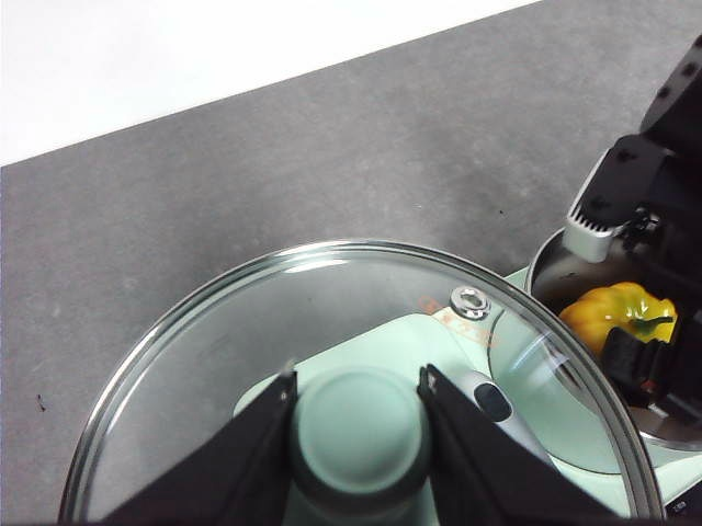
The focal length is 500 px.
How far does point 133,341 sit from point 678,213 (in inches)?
15.94

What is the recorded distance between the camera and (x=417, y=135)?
579 millimetres

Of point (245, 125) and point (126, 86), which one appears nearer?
point (126, 86)

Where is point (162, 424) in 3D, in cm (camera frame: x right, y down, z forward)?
(-5.6, 4.6, 14.3)

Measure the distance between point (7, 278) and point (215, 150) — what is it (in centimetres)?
23.4

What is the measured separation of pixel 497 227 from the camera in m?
0.514

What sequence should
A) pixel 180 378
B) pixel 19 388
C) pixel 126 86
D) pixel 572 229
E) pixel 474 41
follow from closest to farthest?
pixel 180 378
pixel 572 229
pixel 19 388
pixel 126 86
pixel 474 41

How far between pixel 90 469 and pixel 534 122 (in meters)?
0.588

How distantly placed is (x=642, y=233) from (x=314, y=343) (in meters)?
0.174

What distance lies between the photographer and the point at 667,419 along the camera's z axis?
26.7 centimetres

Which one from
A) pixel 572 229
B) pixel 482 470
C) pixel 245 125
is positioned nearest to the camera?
pixel 482 470

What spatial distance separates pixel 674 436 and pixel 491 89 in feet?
1.564

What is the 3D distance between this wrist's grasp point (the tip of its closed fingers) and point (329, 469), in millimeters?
31

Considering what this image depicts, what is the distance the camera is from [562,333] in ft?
0.510

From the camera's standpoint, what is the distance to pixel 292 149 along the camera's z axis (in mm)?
558

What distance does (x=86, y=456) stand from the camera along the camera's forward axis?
135 mm

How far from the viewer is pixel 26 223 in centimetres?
48.9

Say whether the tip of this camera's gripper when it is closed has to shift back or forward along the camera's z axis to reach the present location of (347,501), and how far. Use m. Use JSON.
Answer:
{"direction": "back", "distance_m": 0.031}

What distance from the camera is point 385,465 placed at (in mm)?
96

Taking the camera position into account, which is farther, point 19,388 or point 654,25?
point 654,25

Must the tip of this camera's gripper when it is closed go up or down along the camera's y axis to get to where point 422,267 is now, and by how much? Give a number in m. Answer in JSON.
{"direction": "up", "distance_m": 0.028}

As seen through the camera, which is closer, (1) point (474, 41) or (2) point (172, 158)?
(2) point (172, 158)

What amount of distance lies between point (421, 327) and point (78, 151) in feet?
1.699

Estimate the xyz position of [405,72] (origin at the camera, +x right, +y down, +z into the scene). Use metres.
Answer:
(0.059, -0.244, 0.637)

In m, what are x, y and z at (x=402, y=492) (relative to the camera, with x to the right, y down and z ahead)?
(0.008, 0.043, 0.094)

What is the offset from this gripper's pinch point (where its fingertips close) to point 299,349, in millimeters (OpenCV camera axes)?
(-21, -1, 42)

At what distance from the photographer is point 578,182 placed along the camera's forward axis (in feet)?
1.809
